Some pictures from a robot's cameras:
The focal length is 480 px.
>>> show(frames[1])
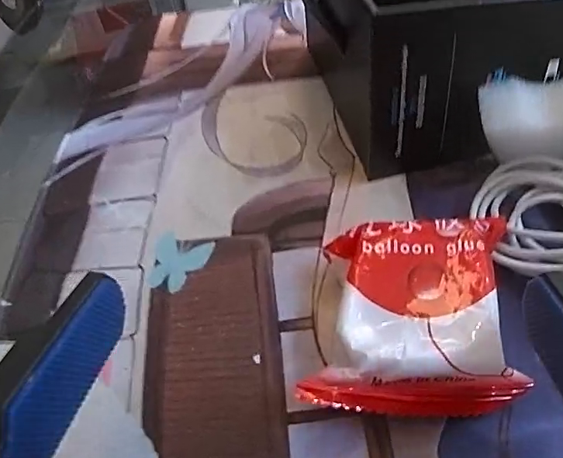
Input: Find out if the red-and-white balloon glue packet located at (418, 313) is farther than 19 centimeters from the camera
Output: no
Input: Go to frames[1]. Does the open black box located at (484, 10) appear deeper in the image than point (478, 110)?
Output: no
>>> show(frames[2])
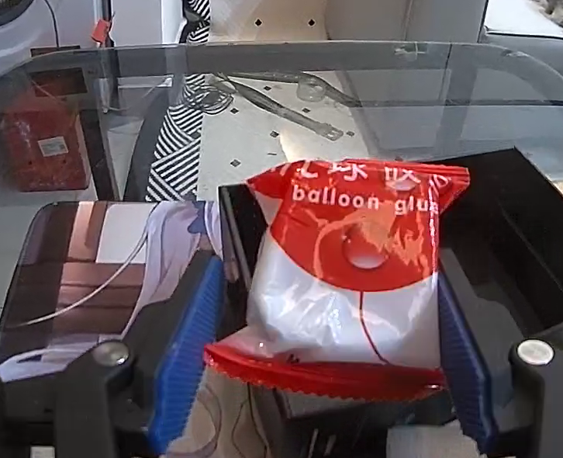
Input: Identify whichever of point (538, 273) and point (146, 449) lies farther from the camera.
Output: point (538, 273)
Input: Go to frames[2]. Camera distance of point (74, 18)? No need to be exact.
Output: approx. 97 centimeters
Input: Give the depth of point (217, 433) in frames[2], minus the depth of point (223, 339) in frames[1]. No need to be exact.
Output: 6 centimeters
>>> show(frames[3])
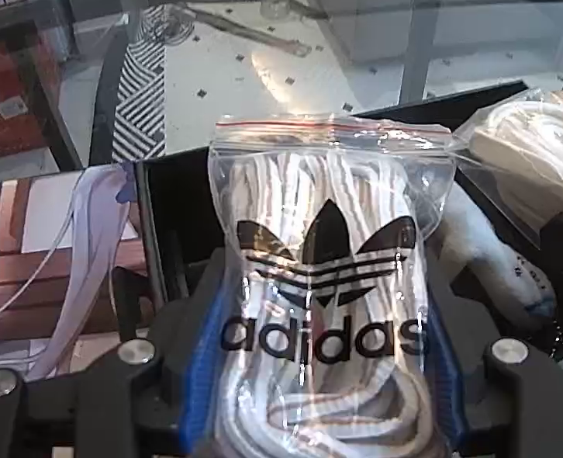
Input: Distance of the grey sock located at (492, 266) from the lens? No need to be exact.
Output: approx. 18 centimeters
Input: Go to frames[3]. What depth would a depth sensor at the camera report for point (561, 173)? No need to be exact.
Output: approx. 12 centimeters
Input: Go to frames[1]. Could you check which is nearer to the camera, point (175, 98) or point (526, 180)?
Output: point (526, 180)
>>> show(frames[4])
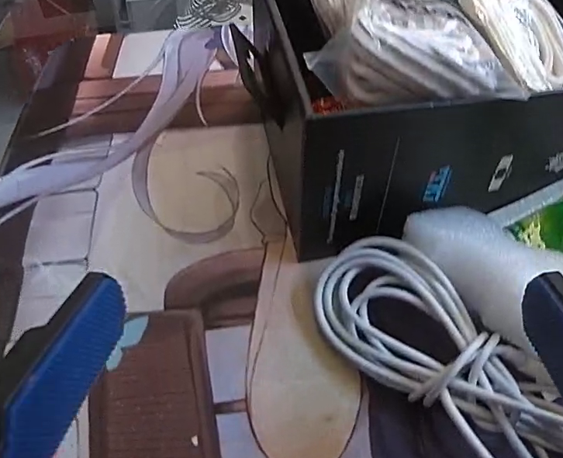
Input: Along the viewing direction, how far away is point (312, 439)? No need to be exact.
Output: approx. 15 centimeters
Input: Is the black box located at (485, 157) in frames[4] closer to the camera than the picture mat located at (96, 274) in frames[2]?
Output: yes
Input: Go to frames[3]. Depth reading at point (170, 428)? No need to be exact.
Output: approx. 7 centimeters
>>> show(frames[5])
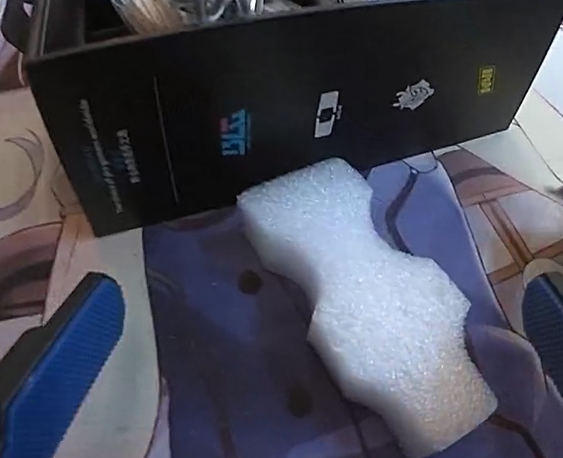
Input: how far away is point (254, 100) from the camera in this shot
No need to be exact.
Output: approx. 13 centimeters
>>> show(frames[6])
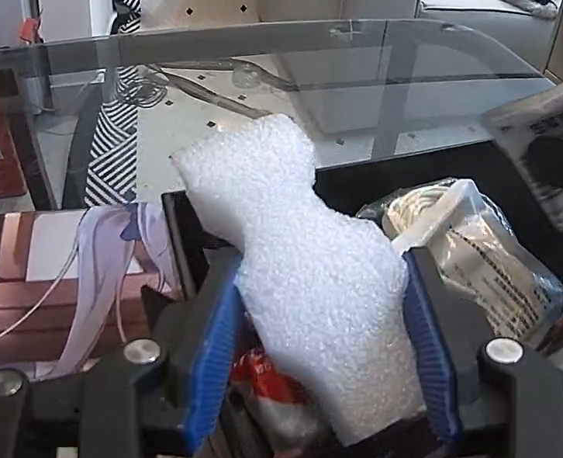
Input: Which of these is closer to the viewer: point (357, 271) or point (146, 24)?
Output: point (357, 271)
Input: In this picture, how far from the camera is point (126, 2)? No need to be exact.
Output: approx. 142 centimeters
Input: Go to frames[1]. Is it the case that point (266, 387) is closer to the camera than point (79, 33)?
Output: yes
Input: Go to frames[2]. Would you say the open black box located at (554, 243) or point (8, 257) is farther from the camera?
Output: point (8, 257)
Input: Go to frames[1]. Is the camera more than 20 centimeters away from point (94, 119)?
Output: yes
